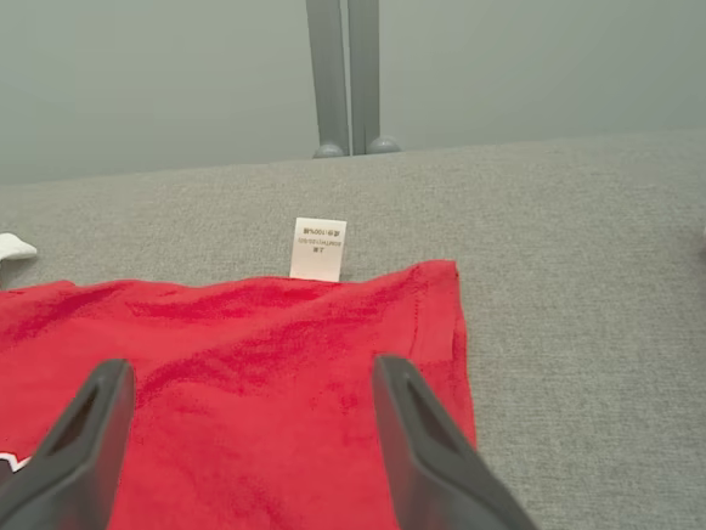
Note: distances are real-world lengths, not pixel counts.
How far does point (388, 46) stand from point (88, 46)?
348 mm

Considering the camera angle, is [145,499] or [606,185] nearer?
[145,499]

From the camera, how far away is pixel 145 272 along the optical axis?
1.139 ft

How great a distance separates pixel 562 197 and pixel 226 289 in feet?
0.698

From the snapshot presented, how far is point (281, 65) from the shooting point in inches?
28.16

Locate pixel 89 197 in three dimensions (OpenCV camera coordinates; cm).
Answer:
(-20.1, -5.4, 44.3)

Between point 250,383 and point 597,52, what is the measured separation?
0.602 metres

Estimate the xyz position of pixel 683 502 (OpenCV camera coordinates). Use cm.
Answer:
(11.6, 8.5, 23.0)

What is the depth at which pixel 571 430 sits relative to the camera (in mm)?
253

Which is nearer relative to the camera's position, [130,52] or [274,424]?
[274,424]

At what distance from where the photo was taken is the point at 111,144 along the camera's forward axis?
76.6 cm

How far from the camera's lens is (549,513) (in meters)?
0.225

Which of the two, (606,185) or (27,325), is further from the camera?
(606,185)

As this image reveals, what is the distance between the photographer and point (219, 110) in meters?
0.742

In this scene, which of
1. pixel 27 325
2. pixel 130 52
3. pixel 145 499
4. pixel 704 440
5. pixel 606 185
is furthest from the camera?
pixel 130 52

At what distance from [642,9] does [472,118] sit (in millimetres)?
185

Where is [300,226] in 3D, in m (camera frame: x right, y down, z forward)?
(-0.027, -0.019, 0.312)

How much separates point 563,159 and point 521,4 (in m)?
0.308

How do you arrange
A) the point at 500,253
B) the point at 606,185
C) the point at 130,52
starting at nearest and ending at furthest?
the point at 500,253
the point at 606,185
the point at 130,52

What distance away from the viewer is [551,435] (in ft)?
0.825

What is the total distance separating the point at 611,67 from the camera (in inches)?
28.35

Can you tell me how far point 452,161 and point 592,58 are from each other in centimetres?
34.0

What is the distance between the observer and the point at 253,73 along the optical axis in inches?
28.30
